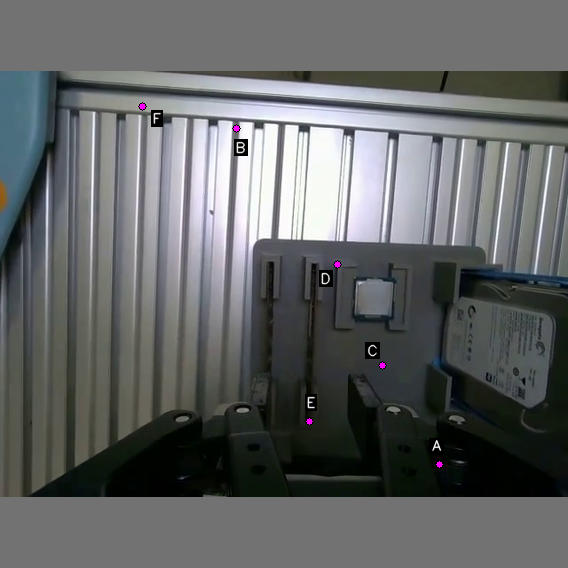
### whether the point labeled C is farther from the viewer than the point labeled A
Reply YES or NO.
YES

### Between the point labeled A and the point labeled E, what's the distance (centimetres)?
Best guess: 20.6 cm.

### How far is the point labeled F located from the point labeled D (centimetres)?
Looks like 21.6 cm.

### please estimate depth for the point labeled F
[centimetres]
Somewhere near 30.0 cm.

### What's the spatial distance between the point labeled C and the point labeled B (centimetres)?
That's roughly 24.6 cm.

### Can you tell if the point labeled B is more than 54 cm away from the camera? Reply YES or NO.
NO

